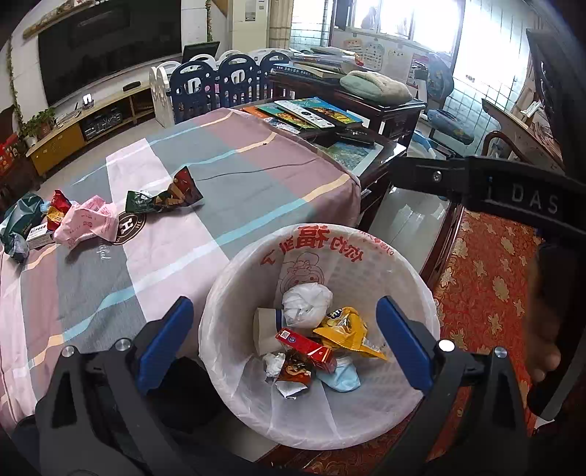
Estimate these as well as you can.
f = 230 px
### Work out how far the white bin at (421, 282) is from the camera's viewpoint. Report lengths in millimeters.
257

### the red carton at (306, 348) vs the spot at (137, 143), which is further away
spot at (137, 143)

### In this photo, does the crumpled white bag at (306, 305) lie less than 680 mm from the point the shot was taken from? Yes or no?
Yes.

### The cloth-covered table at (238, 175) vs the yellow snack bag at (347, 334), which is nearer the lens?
yellow snack bag

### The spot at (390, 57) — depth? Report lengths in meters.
2.320

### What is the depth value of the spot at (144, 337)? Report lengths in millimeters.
72

